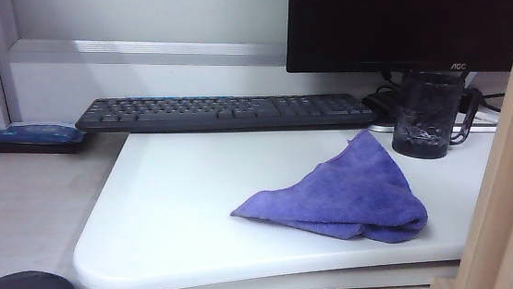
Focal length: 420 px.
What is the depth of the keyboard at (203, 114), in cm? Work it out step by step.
Real span ≈ 43.4 cm
Edges: (79, 117), (373, 111)
Span in pixels = √((373 − 79)² + (117 − 111)²) = 294 px
Distance = focal length × real span / span in pixels = 420 × 43.4 / 294 = 62.0 cm
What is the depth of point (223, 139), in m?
0.588
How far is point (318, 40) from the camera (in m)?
0.615
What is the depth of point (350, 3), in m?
0.596
